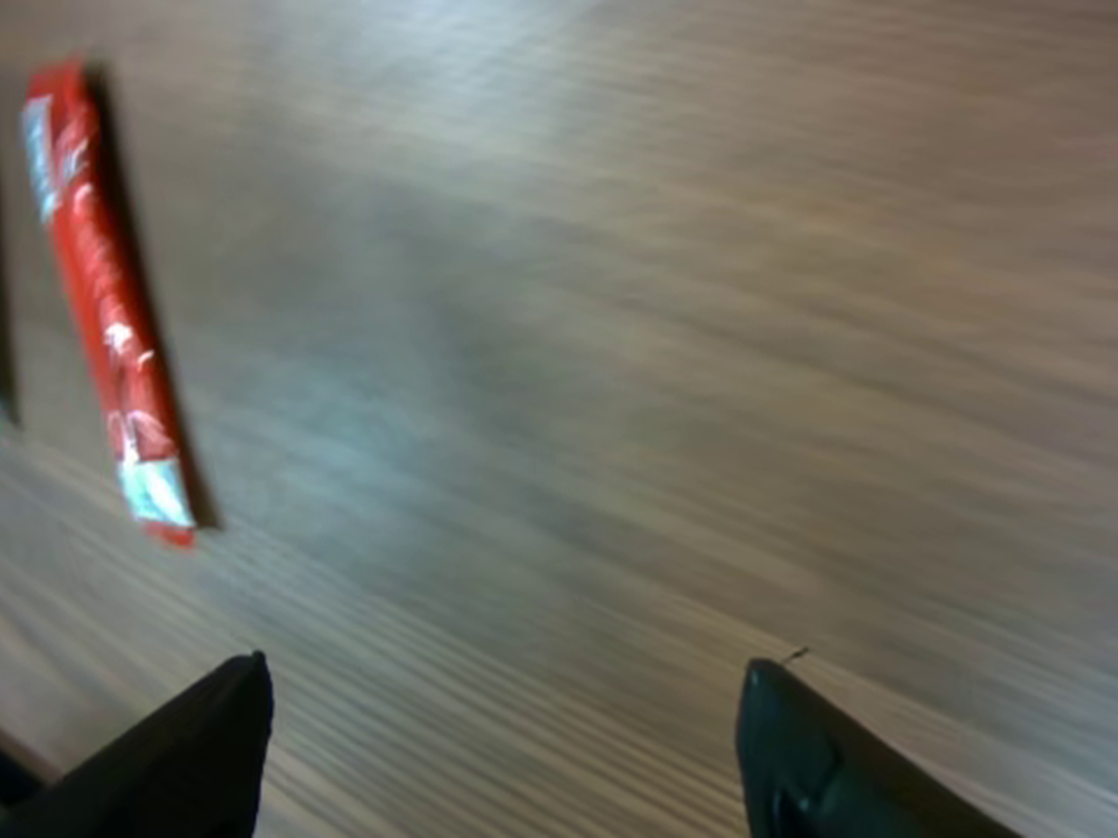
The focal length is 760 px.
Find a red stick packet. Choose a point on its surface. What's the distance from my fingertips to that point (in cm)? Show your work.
Where the fingertips would meet: at (501, 694), depth: about 9.5 cm
Red stick packet: at (61, 124), depth: about 21.9 cm
Ahead = object depth - fingertip depth = 21.9 - 9.5 = 12.4 cm
Right of the fingertips: about -12.9 cm
Down from the fingertips: about -12.1 cm
Straight-line distance = sqrt(ahead^2 + right^2 + down^2) = sqrt(12.4^2 + (-12.9)^2 + (-12.1)^2) = 21.6 cm
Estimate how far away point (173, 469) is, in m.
0.249
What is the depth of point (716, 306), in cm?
16.1
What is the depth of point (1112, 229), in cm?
12.7
